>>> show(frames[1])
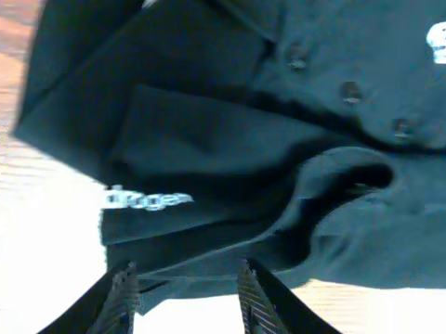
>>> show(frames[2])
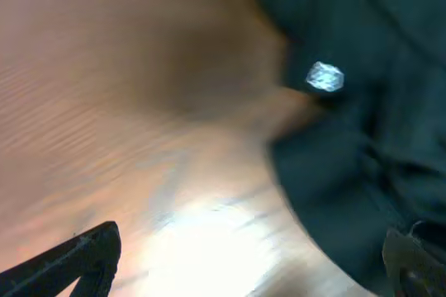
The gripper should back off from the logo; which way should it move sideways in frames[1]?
right
